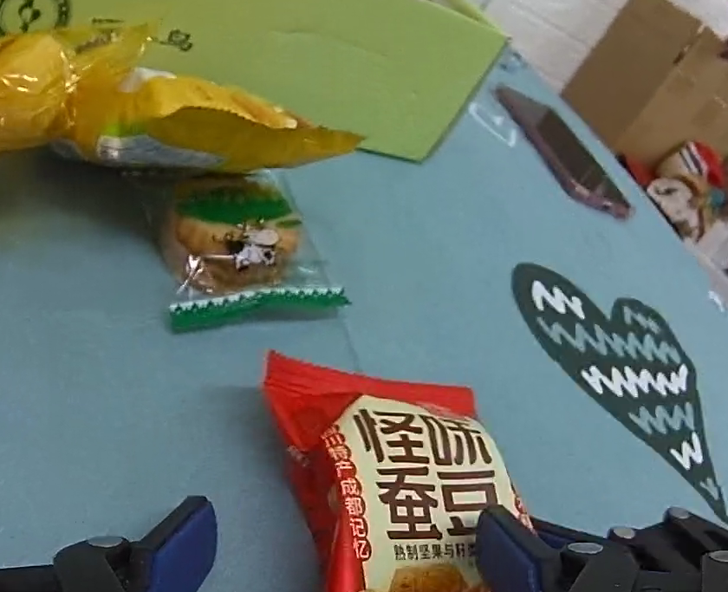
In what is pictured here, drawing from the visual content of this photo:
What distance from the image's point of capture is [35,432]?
6.16 inches

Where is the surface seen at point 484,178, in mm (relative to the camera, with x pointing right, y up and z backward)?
(78, 77, -409)

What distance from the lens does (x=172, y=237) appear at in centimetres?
21.7

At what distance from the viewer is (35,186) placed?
0.722 ft

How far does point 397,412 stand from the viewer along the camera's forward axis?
0.532ft

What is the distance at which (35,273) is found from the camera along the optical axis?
0.193 meters

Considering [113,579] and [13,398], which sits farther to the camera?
[13,398]

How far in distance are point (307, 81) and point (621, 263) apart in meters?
0.253

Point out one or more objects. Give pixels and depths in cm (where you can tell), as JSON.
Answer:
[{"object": "red snack packet", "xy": [399, 516], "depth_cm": 14.1}, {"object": "yellow bag", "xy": [62, 108], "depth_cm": 17.3}, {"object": "phone", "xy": [564, 152], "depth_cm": 50.6}, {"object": "clear-wrapped cookie", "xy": [236, 238]}, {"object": "teal tablecloth", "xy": [62, 481], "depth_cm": 15.1}]

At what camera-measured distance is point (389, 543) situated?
136mm

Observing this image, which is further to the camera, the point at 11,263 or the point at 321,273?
the point at 321,273

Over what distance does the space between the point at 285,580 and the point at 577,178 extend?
405mm

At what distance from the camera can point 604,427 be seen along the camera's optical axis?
0.283 meters

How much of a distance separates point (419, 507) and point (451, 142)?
12.75 inches

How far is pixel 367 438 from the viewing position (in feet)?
0.503

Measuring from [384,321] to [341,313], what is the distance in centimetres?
1.9

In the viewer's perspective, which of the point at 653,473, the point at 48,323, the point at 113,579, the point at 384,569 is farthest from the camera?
the point at 653,473

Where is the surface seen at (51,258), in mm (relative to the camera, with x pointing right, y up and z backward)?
(-105, 15, -201)
